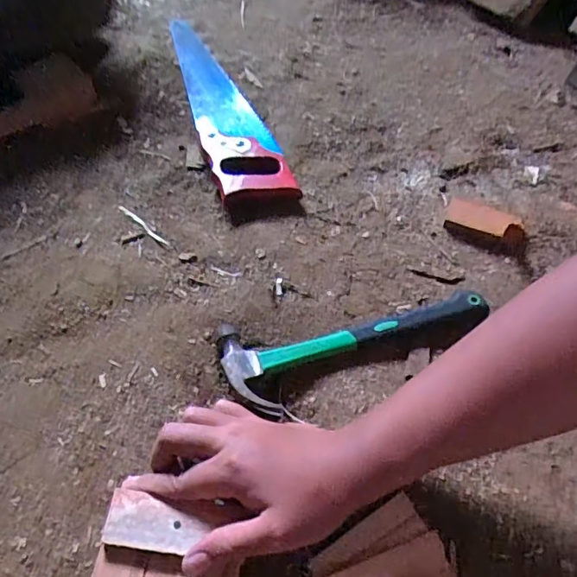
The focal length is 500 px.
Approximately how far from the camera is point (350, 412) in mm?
441

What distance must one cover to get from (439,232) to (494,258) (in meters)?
0.067

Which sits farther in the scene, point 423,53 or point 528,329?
point 423,53

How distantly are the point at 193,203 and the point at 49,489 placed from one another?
32.5 centimetres

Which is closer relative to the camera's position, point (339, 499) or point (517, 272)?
point (339, 499)

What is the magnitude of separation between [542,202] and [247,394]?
0.433 m

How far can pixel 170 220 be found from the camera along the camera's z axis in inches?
22.09

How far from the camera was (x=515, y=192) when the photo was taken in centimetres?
61.6

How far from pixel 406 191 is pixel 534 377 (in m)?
0.349

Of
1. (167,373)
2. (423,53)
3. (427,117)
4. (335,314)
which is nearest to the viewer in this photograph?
(167,373)

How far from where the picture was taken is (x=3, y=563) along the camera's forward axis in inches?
14.20

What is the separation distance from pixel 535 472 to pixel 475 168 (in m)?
0.378

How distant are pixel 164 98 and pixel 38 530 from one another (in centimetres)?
54.8

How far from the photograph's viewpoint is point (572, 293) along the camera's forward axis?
0.309m

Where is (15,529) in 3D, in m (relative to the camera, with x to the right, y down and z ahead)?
(-0.203, 0.179, 0.373)

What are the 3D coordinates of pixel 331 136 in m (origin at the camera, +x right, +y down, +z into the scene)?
(0.056, -0.198, 0.654)

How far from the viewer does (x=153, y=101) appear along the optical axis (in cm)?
68.7

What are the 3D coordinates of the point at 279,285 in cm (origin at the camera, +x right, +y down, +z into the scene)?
(-0.9, -0.3, 50.3)

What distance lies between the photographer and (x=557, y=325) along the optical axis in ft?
1.015

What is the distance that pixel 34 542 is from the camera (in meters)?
0.369

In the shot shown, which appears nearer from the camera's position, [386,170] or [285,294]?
[285,294]

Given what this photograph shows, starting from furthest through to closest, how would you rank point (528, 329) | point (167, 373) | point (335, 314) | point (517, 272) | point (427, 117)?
point (427, 117)
point (517, 272)
point (335, 314)
point (167, 373)
point (528, 329)

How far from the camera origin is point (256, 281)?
1.669 feet
